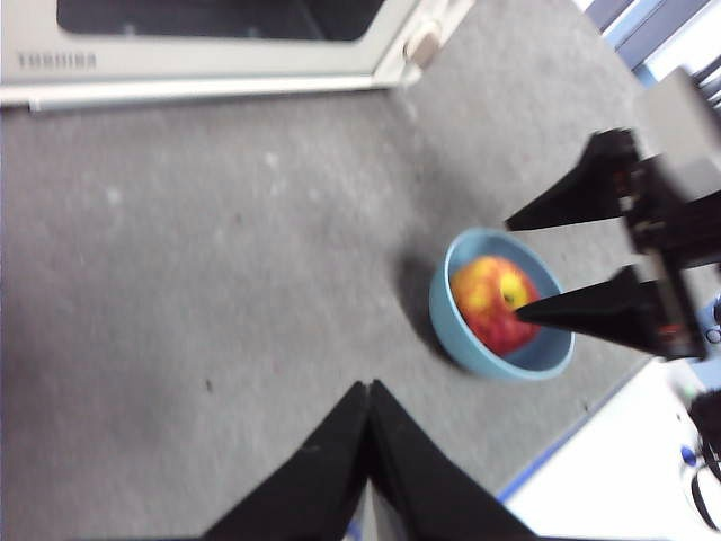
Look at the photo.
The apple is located 272 millimeters from the end effector's fingertips.
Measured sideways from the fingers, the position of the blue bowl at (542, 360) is 130 millimeters to the right.
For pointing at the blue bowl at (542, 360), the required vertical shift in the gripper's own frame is down.
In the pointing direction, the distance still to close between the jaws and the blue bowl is 235 millimeters.
